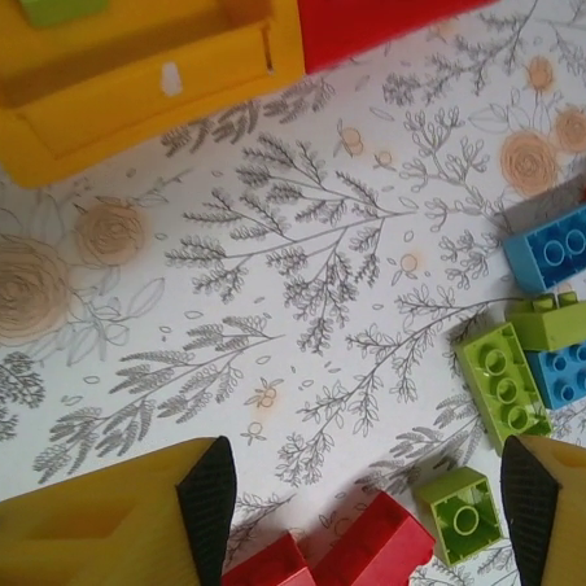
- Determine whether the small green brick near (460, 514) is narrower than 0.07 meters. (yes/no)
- yes
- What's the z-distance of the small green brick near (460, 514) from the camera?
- 0.241 meters
